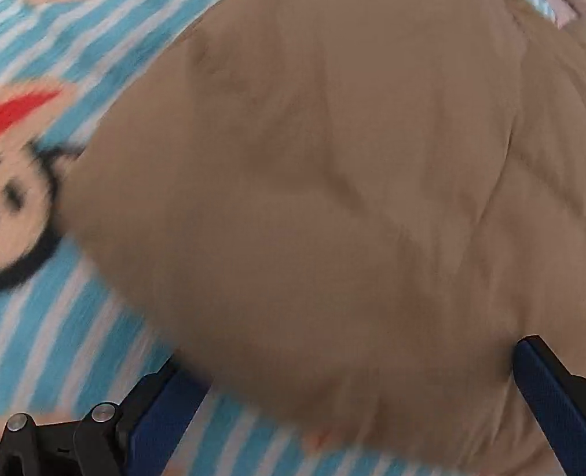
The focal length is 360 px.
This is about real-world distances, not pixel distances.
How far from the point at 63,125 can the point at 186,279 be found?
73 millimetres

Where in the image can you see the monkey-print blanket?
(13, 13)

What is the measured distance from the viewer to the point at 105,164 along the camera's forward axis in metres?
0.094

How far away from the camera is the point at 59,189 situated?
0.100 meters

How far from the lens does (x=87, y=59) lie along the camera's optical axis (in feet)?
0.352

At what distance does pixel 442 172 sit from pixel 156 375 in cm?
11.3

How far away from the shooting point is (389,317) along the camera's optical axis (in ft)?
0.348

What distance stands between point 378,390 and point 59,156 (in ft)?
0.433

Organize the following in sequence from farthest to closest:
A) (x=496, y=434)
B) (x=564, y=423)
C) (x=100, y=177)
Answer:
(x=496, y=434) > (x=100, y=177) > (x=564, y=423)

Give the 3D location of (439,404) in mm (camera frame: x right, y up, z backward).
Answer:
(50, -60, -110)

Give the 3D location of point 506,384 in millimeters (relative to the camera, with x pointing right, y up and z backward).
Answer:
(81, -59, -113)

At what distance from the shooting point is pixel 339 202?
10.7cm

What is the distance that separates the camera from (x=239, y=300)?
0.098 m

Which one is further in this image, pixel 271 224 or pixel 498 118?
pixel 498 118

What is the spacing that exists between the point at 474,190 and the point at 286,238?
73 mm

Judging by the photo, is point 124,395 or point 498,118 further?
point 498,118

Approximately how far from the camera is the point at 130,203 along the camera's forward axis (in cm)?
9.4

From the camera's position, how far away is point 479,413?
0.112 metres
